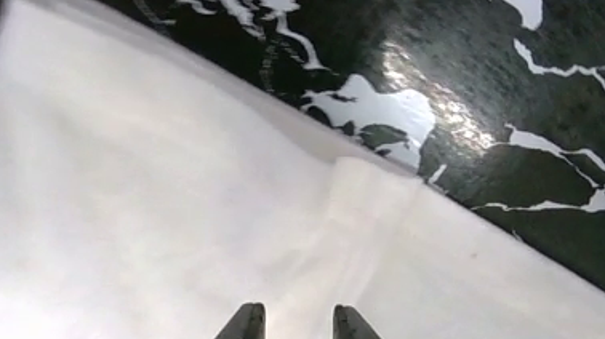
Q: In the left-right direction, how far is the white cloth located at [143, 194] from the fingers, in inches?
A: Something like 2.0 inches to the left.
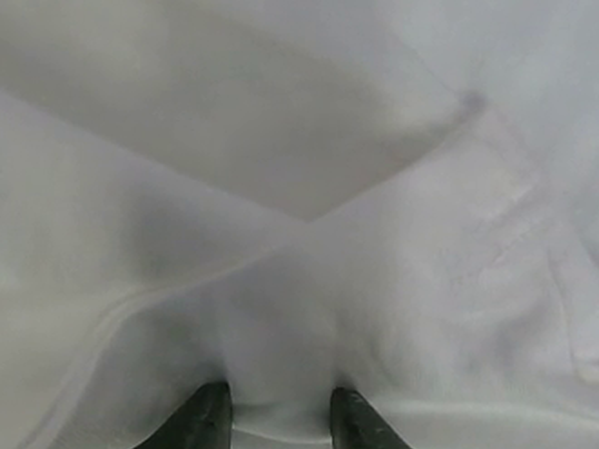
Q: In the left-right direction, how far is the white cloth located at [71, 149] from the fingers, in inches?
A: Something like 1.4 inches to the left.
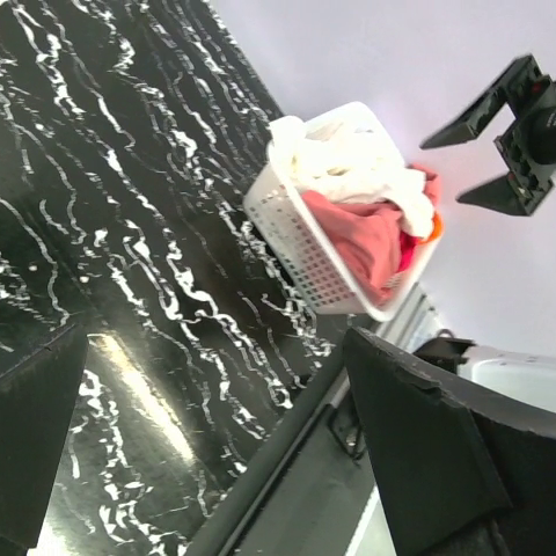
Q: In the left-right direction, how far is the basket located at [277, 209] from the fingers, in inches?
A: Something like 2.8 inches to the right.
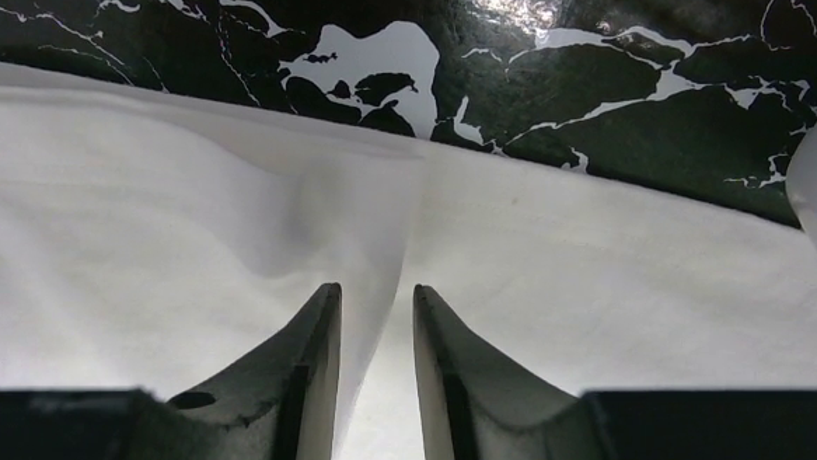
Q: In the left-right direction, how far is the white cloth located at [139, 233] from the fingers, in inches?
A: Something like 2.7 inches to the left.
